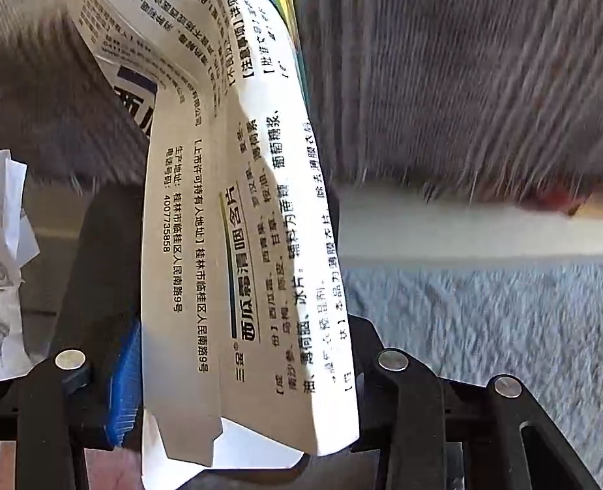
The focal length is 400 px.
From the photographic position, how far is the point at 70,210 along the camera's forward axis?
0.47m

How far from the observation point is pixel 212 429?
82 mm

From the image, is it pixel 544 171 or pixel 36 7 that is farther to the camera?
pixel 544 171

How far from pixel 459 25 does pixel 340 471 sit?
420mm

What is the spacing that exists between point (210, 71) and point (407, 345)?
40.3 cm

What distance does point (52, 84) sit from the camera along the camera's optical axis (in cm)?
17.3

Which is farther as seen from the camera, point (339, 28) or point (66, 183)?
point (66, 183)

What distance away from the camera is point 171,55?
0.09 metres

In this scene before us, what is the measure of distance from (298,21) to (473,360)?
1.318 ft

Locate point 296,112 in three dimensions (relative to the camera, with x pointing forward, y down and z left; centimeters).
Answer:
(6.8, -2.3, 0.1)

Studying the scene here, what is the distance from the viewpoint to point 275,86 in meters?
0.07

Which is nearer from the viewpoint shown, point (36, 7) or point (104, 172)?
point (36, 7)

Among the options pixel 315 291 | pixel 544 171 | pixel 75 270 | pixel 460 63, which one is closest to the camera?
pixel 315 291

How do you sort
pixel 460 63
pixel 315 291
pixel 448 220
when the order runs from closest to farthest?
1. pixel 315 291
2. pixel 460 63
3. pixel 448 220

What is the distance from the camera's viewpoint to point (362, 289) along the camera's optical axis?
46.2 centimetres

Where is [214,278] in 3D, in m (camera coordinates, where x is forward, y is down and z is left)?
(0.085, 0.007, 0.019)

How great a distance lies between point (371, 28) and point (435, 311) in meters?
0.36

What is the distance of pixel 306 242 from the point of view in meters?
0.07

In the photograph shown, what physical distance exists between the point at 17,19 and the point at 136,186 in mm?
153

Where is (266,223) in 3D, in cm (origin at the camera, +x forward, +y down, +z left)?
(6.8, -0.4, 0.6)

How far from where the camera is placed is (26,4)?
0.486ft

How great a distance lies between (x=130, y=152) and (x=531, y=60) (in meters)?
0.23

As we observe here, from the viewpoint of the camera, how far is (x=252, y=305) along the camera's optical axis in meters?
0.07
